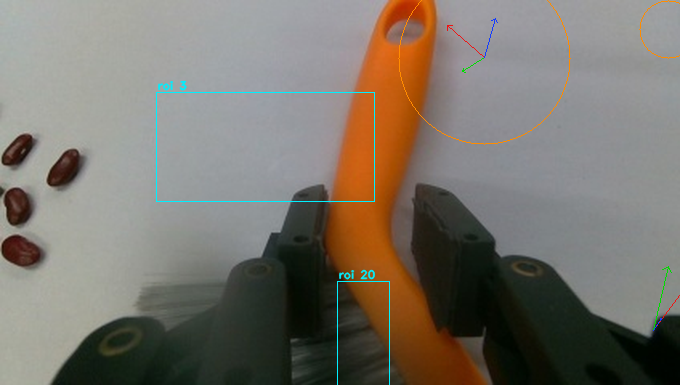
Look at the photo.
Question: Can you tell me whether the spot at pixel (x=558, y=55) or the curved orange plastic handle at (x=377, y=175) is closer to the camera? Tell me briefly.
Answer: Looks like the curved orange plastic handle at (x=377, y=175).

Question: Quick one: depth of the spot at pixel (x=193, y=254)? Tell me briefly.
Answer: 119 millimeters, roughly.

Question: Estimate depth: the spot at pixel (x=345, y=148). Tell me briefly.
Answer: The spot at pixel (x=345, y=148) sits about 96 millimeters away.

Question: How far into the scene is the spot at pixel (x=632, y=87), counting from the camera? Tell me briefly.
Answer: Approximately 119 millimeters.

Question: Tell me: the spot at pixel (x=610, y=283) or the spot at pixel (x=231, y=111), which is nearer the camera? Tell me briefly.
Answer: Closer: the spot at pixel (x=610, y=283)

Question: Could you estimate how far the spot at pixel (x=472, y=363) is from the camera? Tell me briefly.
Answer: About 77 millimeters from the camera.

